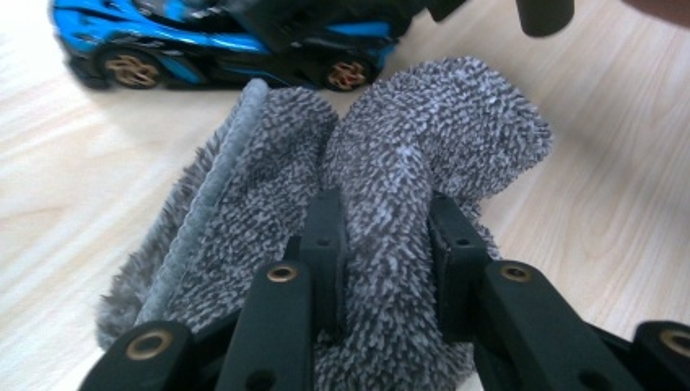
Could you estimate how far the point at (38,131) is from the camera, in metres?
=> 0.135 metres
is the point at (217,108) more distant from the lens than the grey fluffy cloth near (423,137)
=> Yes
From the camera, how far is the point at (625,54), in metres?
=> 0.243 metres
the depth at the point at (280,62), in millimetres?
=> 152 millimetres
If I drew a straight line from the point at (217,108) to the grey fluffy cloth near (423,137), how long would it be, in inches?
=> 4.2 inches
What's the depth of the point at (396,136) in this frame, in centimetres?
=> 8.1 centimetres
